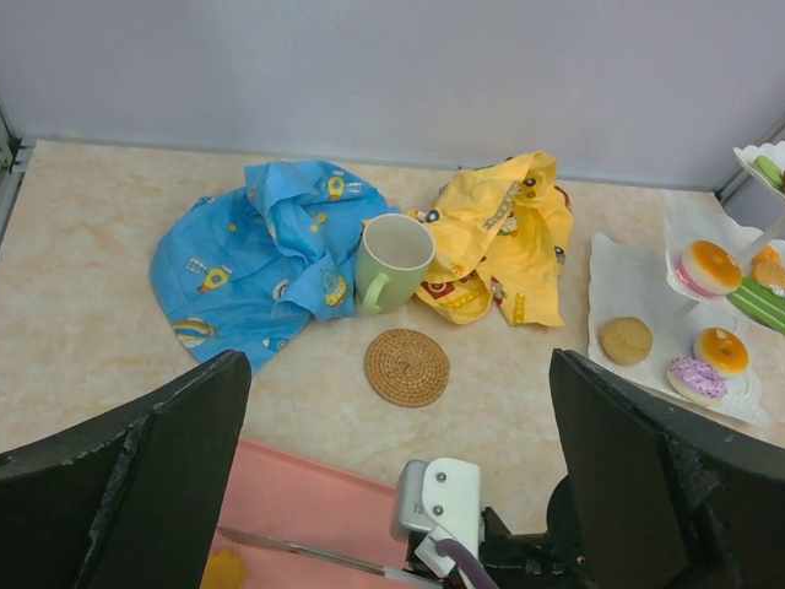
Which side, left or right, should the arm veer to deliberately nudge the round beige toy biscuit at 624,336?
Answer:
Right
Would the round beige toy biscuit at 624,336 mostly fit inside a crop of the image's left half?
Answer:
No
